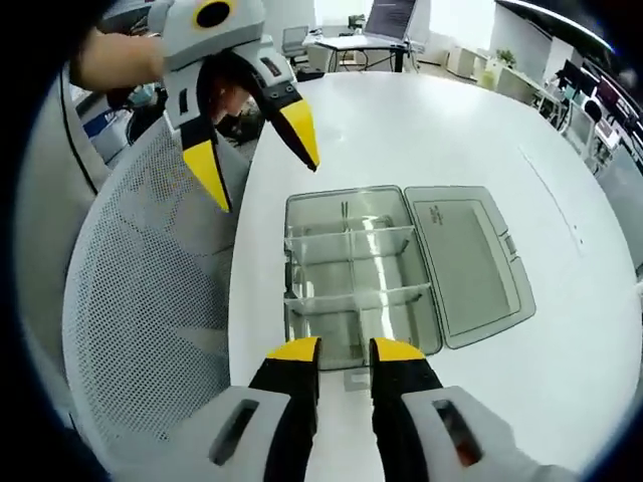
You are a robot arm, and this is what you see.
As seen in the photo, which lies farther from the camera: the spot at 327,260 or the spot at 230,95?
spot at 327,260

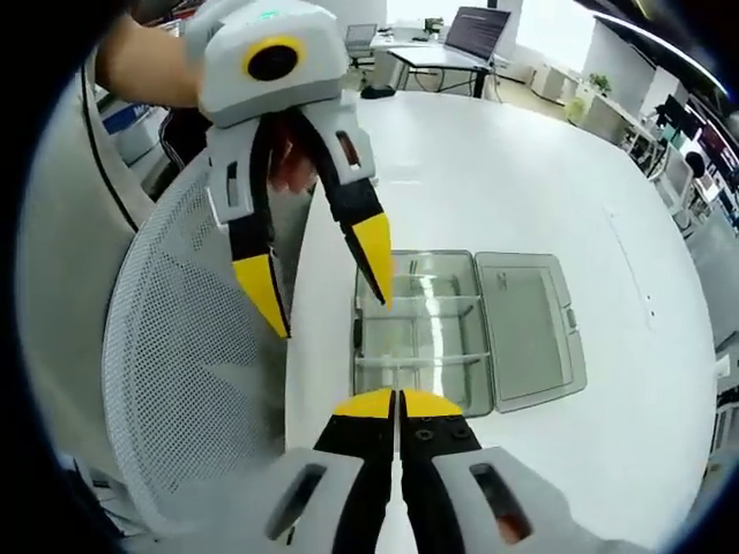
As seen in the photo, which lies farther from the camera: the open box at pixel 462,335 or the table at pixel 543,173?
table

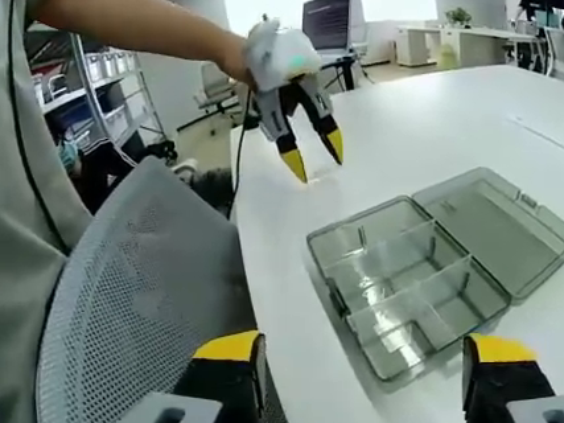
As seen in the photo, which lies farther from the camera: the spot at 334,331 or the spot at 307,185?
spot at 307,185

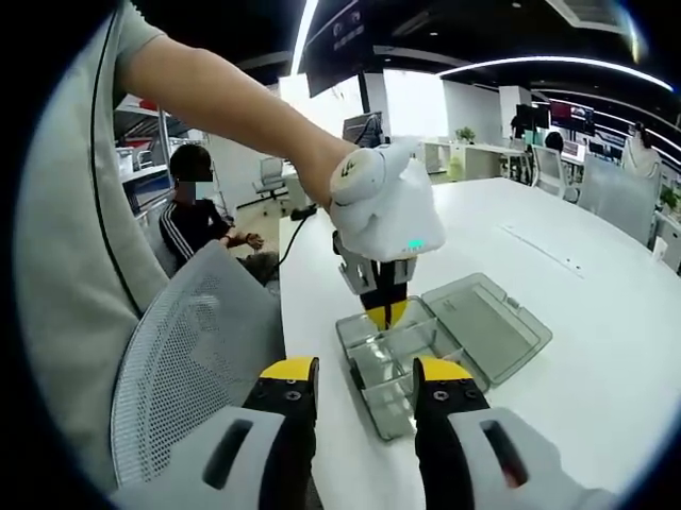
As seen in the photo, which lies farther from the camera: the open lid at pixel 495,319 or the box at pixel 392,402?
open lid

